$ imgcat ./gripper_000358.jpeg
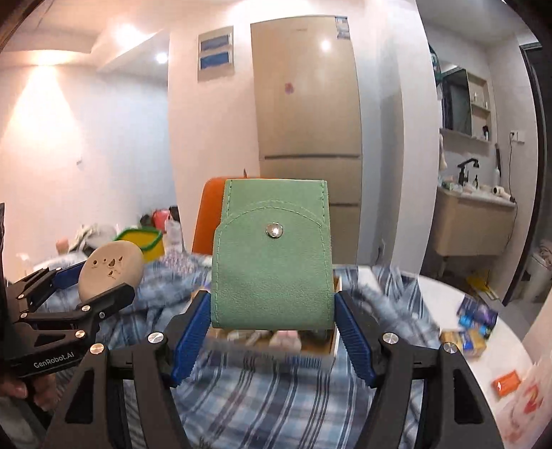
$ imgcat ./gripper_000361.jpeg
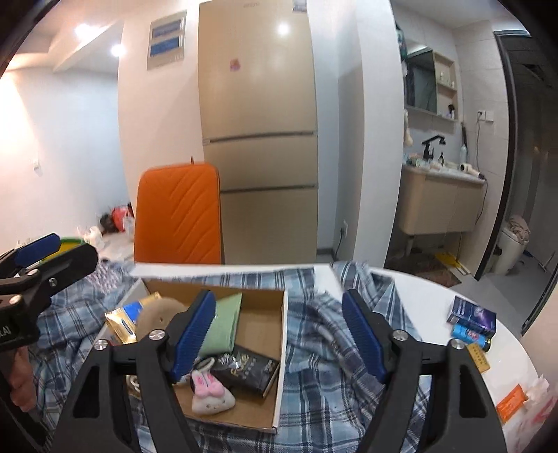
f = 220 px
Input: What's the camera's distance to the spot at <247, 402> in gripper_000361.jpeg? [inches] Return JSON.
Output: {"value_in": 6.8}
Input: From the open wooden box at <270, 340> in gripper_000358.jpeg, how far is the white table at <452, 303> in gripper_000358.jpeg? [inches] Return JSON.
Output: {"value_in": 15.1}
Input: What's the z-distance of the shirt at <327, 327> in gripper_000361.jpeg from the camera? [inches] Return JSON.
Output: {"value_in": 9.3}
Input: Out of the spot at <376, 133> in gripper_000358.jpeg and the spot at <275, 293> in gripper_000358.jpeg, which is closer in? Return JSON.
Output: {"value": "spot at <275, 293> in gripper_000358.jpeg"}
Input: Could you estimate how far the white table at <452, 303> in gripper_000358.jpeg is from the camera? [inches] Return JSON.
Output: {"value_in": 12.9}
